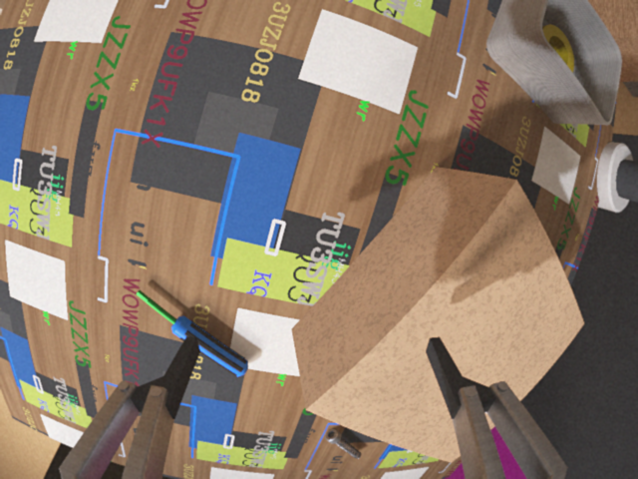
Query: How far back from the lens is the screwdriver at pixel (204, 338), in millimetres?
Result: 217 mm
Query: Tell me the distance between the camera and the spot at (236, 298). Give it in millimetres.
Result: 226 mm
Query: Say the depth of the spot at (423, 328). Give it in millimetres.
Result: 153 mm
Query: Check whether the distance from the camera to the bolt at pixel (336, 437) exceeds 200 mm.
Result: yes
